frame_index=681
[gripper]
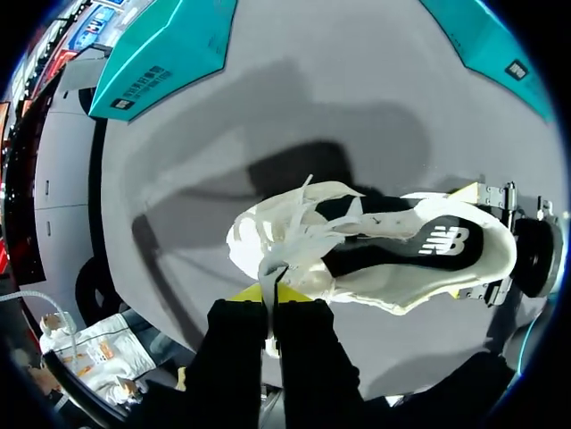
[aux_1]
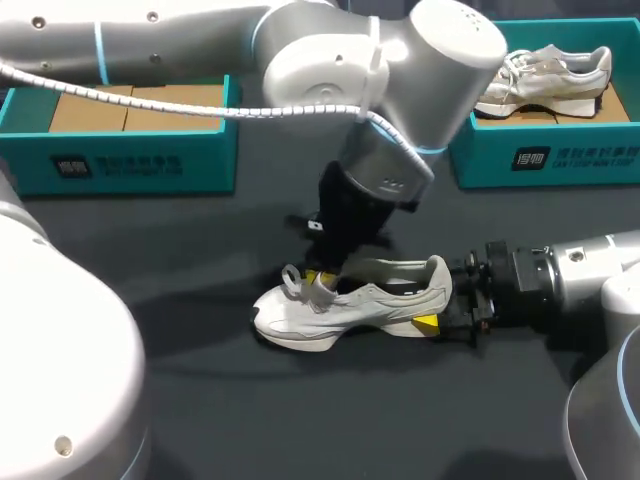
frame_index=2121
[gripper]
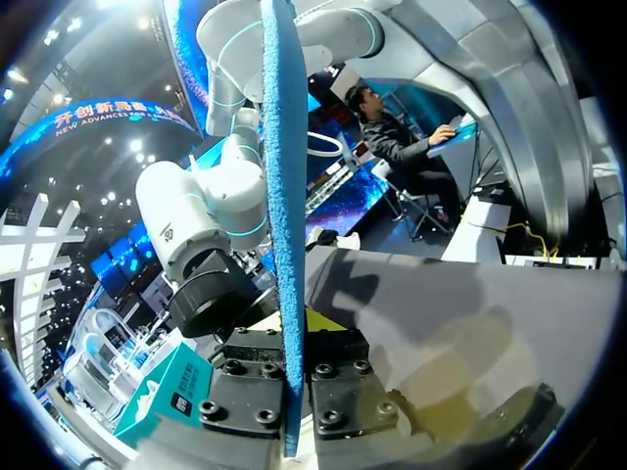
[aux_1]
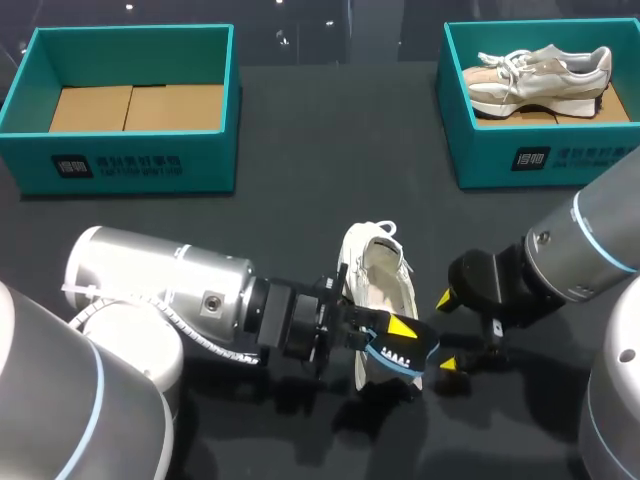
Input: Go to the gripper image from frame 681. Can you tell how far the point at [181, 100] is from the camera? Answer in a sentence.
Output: From the lens, the point at [181, 100] is about 11.0 inches away.
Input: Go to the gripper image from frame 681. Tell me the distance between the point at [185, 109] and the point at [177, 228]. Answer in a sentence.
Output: The point at [185, 109] and the point at [177, 228] sit about 8.6 inches from each other.
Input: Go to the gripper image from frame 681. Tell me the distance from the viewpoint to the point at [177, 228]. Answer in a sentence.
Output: Judging by eye, the point at [177, 228] is 12.0 inches from the camera.
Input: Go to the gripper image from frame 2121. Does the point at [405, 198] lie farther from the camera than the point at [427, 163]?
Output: Yes.
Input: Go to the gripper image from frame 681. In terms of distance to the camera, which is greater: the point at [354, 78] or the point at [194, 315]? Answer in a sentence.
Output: Between the point at [194, 315] and the point at [354, 78], the one that lies farther from the camera is the point at [194, 315].
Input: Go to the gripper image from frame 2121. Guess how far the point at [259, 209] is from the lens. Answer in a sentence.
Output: The point at [259, 209] appears at a camera distance of 12.4 inches.
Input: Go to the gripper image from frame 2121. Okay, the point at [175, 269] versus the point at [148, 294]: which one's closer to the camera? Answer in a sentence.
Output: When the point at [175, 269] and the point at [148, 294] are compared by distance to the camera, the closer is the point at [175, 269].
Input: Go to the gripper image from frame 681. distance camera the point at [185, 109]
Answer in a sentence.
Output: The point at [185, 109] lies at roughly 10.9 inches from the camera.
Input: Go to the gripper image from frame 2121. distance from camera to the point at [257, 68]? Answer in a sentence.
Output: Along the camera's viewing axis, the point at [257, 68] is 8.0 inches out.
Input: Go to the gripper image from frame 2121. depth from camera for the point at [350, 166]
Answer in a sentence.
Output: The estimated depth of the point at [350, 166] from the camera is 98.5 inches.
